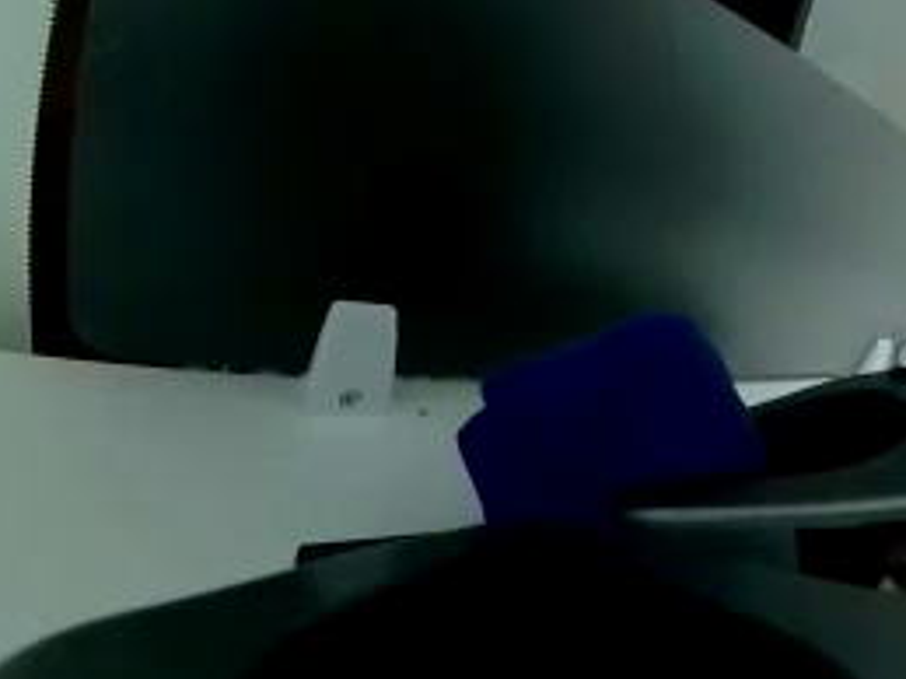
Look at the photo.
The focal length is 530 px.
(1) Estimate the blue cloth at (638,404)'s real width, not how big it looks in the image. Round it.
Solution: About 0.05 metres.
(2) Give an estimate of the overall length of the blue cloth at (638,404). Round it.
Solution: Approximately 0.09 metres.
(3) Work out how far the blue cloth at (638,404) is from the camera's viewpoint. Round it.
Solution: The blue cloth at (638,404) sits about 0.15 metres away.
